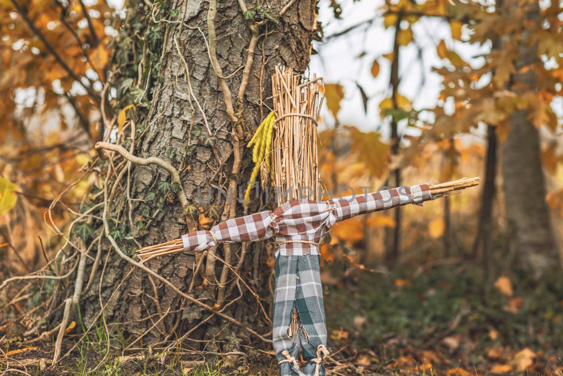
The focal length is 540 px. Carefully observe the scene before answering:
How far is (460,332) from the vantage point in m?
3.88

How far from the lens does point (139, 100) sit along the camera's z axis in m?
2.66

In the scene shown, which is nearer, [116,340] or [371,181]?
[116,340]

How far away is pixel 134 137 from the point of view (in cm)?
263

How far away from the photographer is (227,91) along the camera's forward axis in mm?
2392

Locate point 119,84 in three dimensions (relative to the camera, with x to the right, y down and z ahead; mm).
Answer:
(-868, -555, 2971)

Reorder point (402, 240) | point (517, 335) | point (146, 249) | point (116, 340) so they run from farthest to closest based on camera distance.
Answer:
point (402, 240) → point (517, 335) → point (116, 340) → point (146, 249)

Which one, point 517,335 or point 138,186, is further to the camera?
point 517,335

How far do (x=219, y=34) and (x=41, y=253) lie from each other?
242cm

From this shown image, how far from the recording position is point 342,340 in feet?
10.2

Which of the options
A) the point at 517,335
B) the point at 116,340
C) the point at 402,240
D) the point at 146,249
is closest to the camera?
the point at 146,249

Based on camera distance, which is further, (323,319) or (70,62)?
(70,62)

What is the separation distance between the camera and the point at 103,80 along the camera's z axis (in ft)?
12.3

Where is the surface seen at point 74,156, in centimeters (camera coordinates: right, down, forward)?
(-160, -24, 429)

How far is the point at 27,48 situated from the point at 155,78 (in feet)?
6.14

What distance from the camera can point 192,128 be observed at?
2.46 meters

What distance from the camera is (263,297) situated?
2613mm

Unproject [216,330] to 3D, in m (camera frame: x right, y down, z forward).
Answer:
(-0.30, 0.66, 2.52)

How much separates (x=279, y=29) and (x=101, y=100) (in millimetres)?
1337

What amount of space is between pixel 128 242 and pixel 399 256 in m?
3.52

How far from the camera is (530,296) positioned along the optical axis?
14.1 ft

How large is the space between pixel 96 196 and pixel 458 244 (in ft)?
13.5

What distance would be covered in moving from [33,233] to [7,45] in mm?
1377
